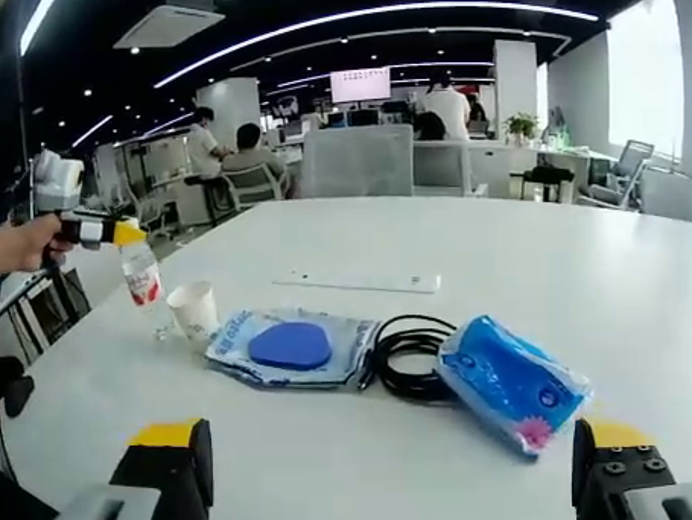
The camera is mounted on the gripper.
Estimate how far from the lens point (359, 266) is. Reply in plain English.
Measured from the camera, point (359, 266) is 24.2 in away.
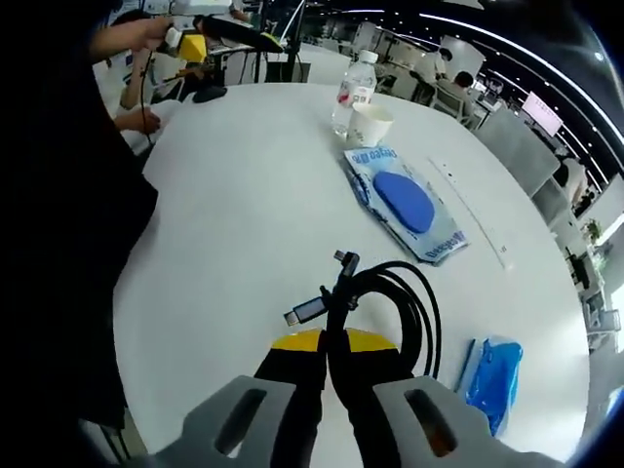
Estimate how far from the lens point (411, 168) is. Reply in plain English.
Measured from the camera, point (411, 168) is 13.2 in away.
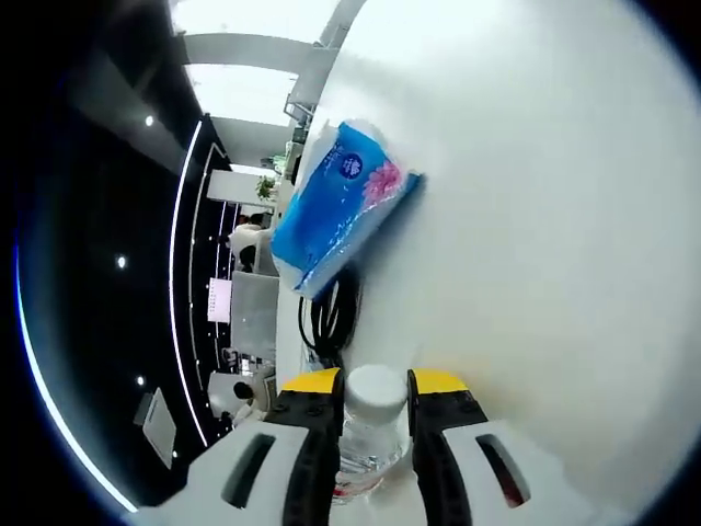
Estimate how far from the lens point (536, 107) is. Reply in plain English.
Measured from the camera, point (536, 107) is 2.7 in away.
